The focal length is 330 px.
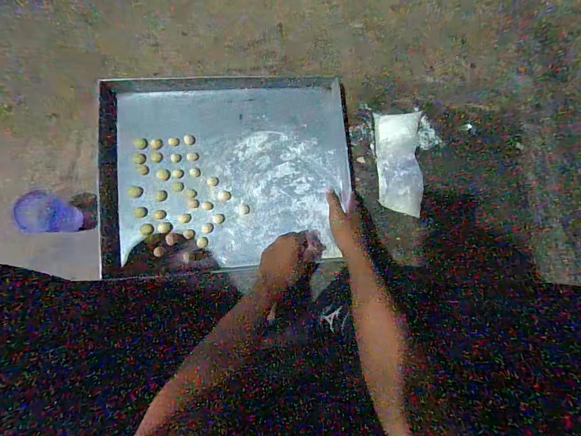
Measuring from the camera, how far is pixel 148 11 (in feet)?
2.501

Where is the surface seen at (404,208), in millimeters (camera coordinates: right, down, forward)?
(249, -22, 731)

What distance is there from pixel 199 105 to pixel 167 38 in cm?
19.1

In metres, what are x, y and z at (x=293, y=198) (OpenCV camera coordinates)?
(0.008, -0.044, 0.752)

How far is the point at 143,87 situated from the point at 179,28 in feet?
0.570

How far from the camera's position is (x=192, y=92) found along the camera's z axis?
29.83 inches

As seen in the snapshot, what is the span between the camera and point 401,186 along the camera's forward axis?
71.2 cm

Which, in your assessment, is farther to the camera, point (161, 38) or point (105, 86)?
point (161, 38)

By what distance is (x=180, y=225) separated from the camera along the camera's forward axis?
71.0 cm

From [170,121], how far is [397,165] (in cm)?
50.0

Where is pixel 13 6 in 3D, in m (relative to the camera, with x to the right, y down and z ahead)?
(-0.532, -0.408, 0.643)

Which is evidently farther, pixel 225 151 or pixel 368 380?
pixel 225 151

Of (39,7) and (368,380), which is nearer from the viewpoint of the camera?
(368,380)

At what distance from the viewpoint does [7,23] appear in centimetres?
64.4

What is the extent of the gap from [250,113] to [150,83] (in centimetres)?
23.4

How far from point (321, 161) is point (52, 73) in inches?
23.65

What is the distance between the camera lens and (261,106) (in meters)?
0.755

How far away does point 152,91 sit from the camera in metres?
0.743

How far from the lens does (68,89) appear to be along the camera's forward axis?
0.728 metres

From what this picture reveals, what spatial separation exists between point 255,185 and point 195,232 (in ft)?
0.541

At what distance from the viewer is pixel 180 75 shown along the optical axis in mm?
778
